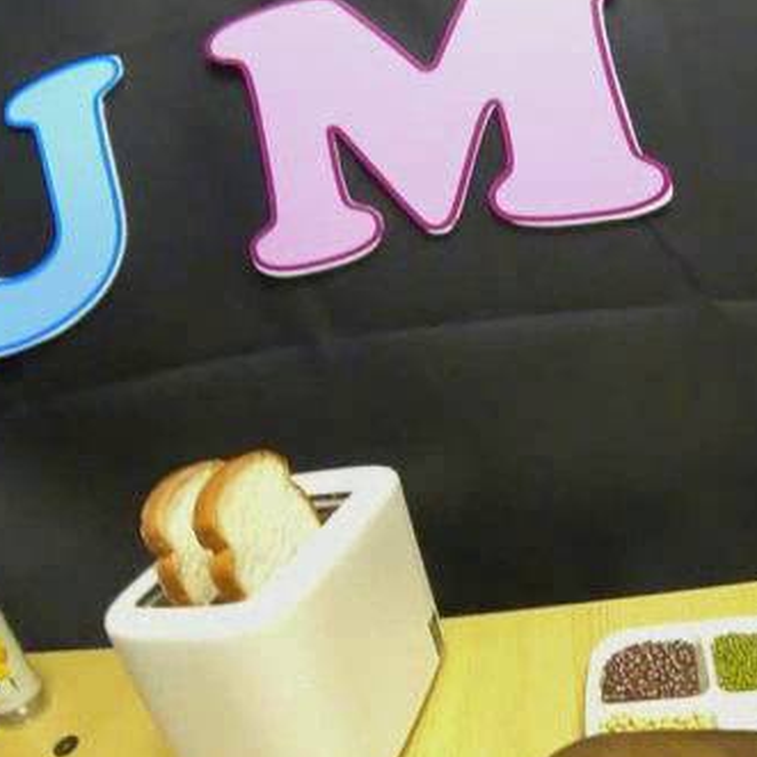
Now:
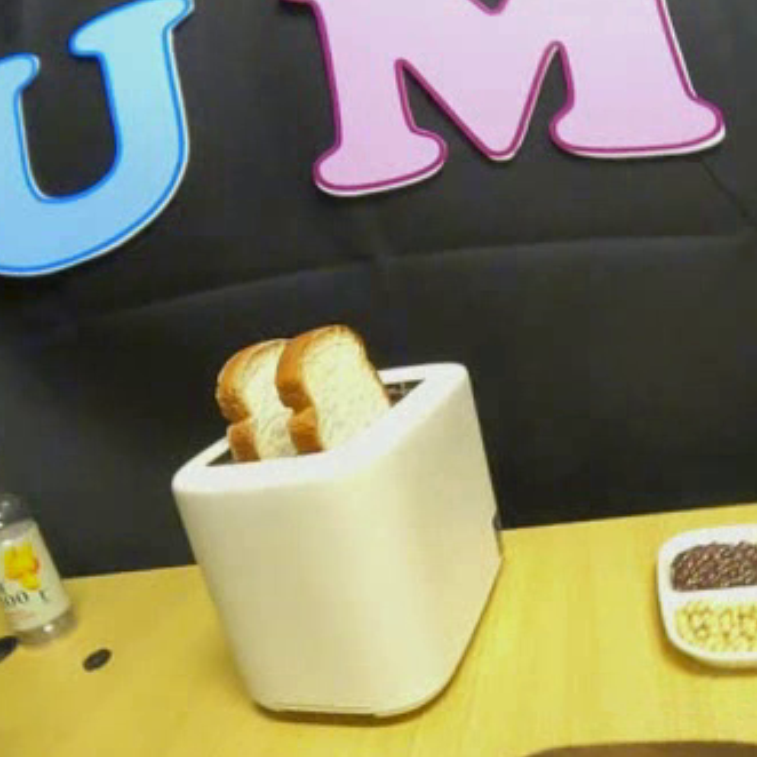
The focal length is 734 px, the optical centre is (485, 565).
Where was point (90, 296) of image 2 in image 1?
[42, 376]
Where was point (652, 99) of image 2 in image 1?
[596, 159]
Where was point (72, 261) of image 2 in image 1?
[21, 345]
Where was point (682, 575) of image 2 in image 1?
[613, 680]
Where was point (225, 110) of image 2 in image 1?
[162, 182]
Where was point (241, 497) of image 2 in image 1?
[164, 642]
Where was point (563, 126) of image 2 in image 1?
[502, 194]
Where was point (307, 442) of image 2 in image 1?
[227, 583]
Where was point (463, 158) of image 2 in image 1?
[400, 233]
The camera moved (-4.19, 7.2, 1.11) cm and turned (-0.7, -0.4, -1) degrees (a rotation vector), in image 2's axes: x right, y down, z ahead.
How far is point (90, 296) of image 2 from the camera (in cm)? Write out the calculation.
Same point in image 1: (42, 376)
Lens distortion: too large to triangulate
Estimated depth ≈ 58.4 cm
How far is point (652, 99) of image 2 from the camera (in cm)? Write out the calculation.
Same point in image 1: (596, 159)
Lens distortion: too large to triangulate
Estimated depth ≈ 50.6 cm
